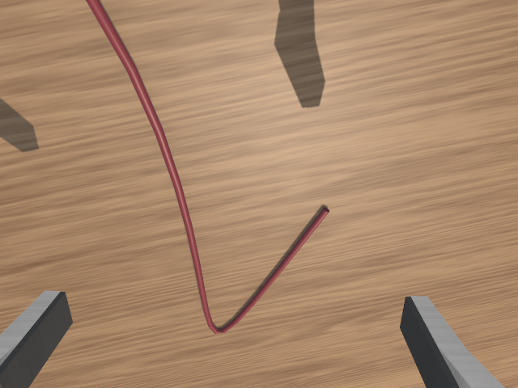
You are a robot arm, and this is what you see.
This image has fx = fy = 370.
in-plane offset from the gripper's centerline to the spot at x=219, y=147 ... 11 millimeters left, 37 millimeters up
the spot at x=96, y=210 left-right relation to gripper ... left
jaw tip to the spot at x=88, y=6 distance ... 110 millimeters
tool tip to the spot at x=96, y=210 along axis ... 60 millimeters
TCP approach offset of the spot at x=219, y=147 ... 60 millimeters
